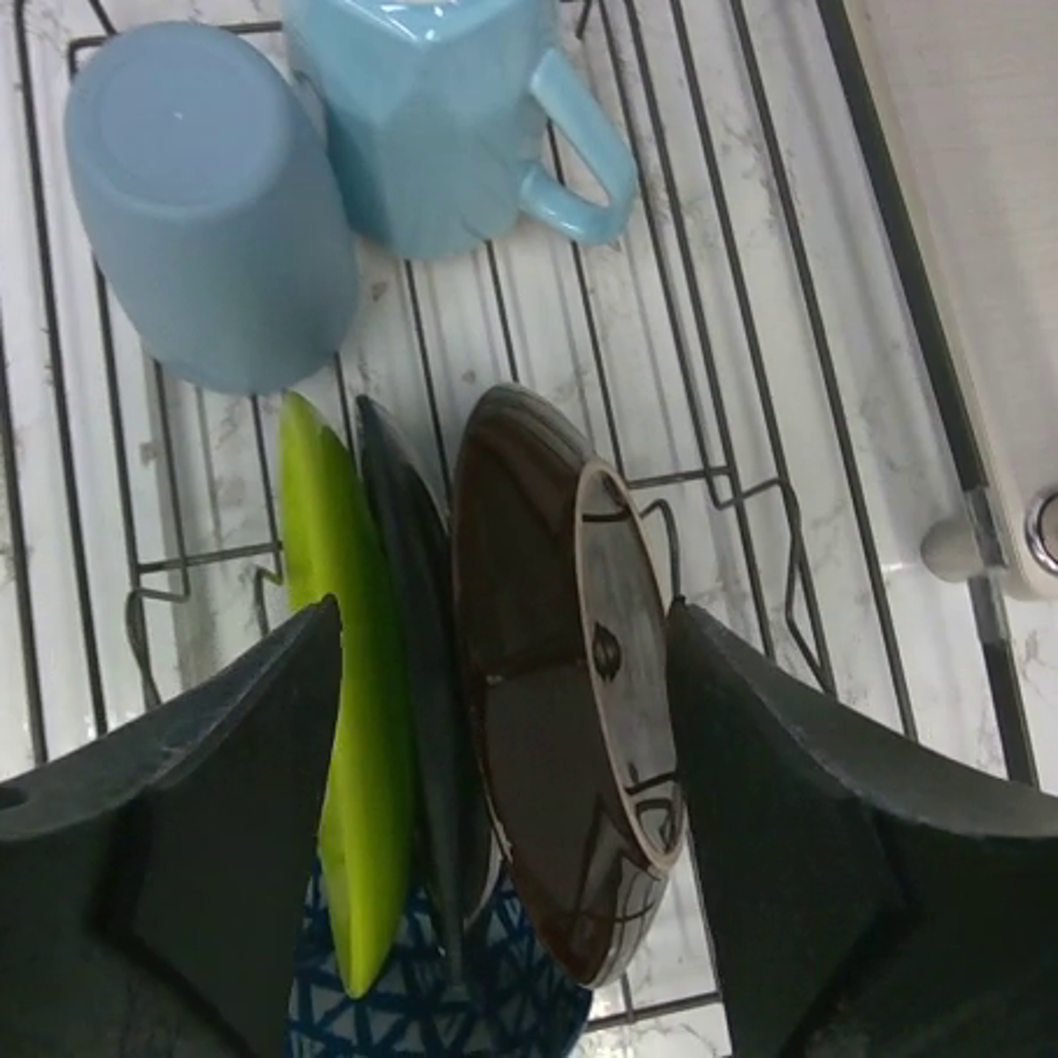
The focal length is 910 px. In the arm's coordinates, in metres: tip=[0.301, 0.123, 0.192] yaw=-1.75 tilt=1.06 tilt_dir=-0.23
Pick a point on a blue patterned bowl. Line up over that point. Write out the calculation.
Blue patterned bowl: pixel (436, 1014)
Spot straight below the gripper: (485, 640)
Offset right in the picture ≈ -0.011 m
Offset up in the picture ≈ -0.098 m
Picture right, in the arm's axes = (cos(yaw), sin(yaw)) = (cos(-1.75), sin(-1.75)) = (-0.178, -0.984)
Picture up, in the arm's axes = (-sin(yaw), cos(yaw)) = (0.984, -0.178)
Move = offset right · picture right + offset up · picture up = -0.011 · (-0.178, -0.984) + (-0.098) · (0.984, -0.178) = (-0.094, 0.028) m
Target = tip + move = (0.301, 0.123) + (-0.094, 0.028) = (0.207, 0.151) m
Distance to move = √((-0.094)² + 0.028²) = 0.098 m
Lined up already (within 0.02 m)? 0.098 ≥ 0.02, so no
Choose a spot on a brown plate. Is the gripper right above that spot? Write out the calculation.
Brown plate: pixel (565, 686)
Spot straight below the gripper: (485, 640)
Offset right in the picture ≈ 0.018 m
Offset up in the picture ≈ -0.010 m
Picture right, in the arm's axes = (cos(yaw), sin(yaw)) = (cos(-1.75), sin(-1.75)) = (-0.178, -0.984)
Picture up, in the arm's axes = (-sin(yaw), cos(yaw)) = (0.984, -0.178)
Move = offset right · picture right + offset up · picture up = 0.018 · (-0.178, -0.984) + (-0.010) · (0.984, -0.178) = (-0.013, -0.016) m
Target = tip + move = (0.301, 0.123) + (-0.013, -0.016) = (0.288, 0.107) m
Distance to move = √((-0.013)² + (-0.016)²) = 0.021 m
Lined up (within 0.02 m)? 0.021 ≥ 0.02, so no
